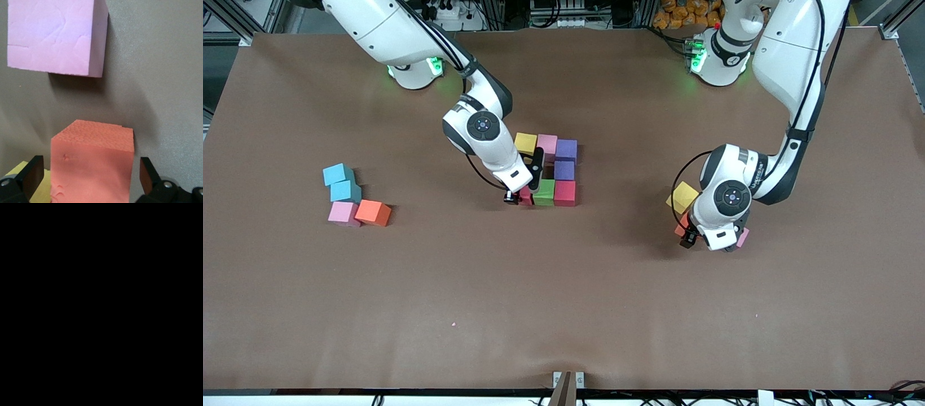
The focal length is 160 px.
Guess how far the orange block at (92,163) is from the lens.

The distance between the lens and the orange block at (92,163) is 11.3 cm.

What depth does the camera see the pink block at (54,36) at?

From the viewpoint of this photo, the pink block at (54,36) is 10.7 cm away.

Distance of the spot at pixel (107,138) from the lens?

The spot at pixel (107,138) appears at a camera distance of 12.9 cm.

